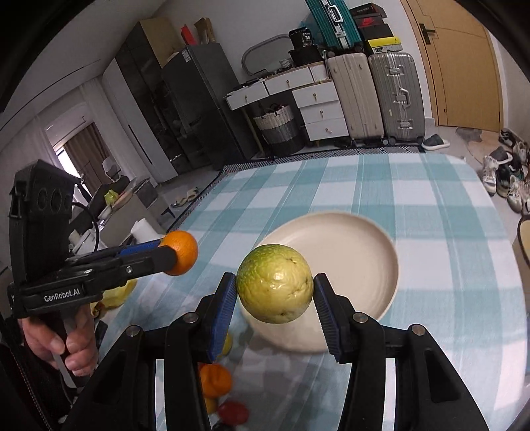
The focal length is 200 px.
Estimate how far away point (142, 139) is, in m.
2.394
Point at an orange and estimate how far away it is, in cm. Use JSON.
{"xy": [181, 241], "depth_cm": 14.8}
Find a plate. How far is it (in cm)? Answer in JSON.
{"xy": [344, 246], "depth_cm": 26.3}
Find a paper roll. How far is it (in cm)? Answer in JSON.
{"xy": [142, 231], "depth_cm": 58.9}
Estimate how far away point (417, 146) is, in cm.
115.8
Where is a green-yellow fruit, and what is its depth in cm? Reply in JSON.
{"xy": [275, 278], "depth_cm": 10.2}
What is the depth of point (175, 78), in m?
1.475
